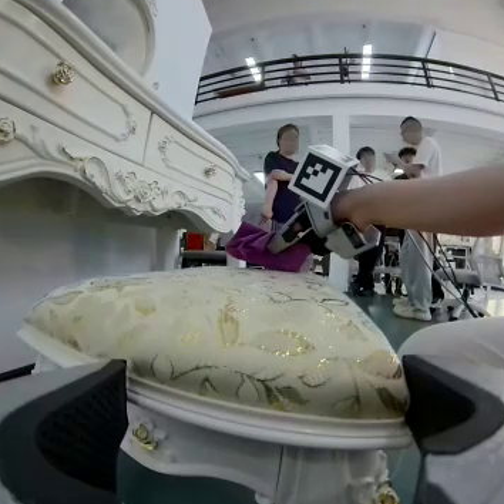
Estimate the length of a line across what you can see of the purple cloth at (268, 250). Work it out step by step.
True size ≈ 13.9 cm
Endpoints: (232, 236), (304, 264)
Size in pixels = √((304 − 232)² + (264 − 236)²) = 77 px
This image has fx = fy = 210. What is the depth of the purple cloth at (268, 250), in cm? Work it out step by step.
Depth = focal length × true size / size in pixels = 210 × 13.9 / 77 = 37.9 cm
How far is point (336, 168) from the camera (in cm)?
26.1
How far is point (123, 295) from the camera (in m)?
0.121
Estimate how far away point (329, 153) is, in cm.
27.4
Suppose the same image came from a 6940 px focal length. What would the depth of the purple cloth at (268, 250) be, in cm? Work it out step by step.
Depth = focal length × true size / size in pixels = 6940 × 13.9 / 77 = 1252.8 cm
